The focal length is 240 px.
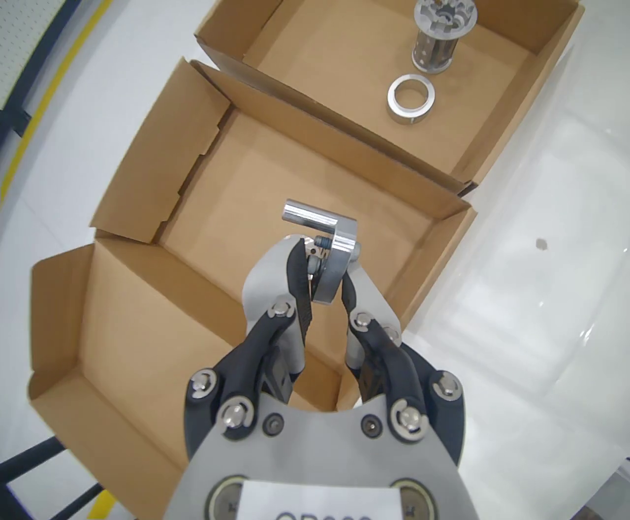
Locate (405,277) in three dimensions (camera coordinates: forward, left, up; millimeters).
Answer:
(244, -100, -16)

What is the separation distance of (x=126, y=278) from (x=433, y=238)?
31.4 cm

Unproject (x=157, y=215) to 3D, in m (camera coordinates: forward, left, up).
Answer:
(0.274, 0.181, 0.055)

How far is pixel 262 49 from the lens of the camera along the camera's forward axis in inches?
10.83

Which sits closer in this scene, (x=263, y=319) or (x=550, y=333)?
(x=263, y=319)

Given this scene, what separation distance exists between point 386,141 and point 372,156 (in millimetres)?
16

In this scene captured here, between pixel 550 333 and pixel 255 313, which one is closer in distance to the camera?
pixel 255 313

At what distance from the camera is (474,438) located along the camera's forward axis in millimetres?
239

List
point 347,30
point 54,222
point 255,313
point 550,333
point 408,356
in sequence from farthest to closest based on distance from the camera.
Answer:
point 54,222
point 347,30
point 550,333
point 255,313
point 408,356

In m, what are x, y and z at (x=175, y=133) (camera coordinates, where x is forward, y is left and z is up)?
(0.243, 0.143, 0.137)

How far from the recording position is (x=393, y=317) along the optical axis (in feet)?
0.31

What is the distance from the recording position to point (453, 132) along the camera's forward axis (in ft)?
0.80

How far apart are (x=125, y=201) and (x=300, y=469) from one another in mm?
291

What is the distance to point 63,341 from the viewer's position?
0.26 m

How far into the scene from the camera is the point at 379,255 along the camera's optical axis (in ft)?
0.83

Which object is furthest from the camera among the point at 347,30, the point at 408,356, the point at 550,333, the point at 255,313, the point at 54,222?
the point at 54,222

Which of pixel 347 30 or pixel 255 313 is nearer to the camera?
pixel 255 313

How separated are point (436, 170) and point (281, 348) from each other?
18.4cm

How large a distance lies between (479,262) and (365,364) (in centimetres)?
22.0

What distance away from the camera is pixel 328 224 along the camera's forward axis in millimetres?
123

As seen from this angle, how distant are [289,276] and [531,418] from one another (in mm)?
317

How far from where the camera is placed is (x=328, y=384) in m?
0.23

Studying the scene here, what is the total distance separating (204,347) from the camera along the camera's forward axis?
222mm
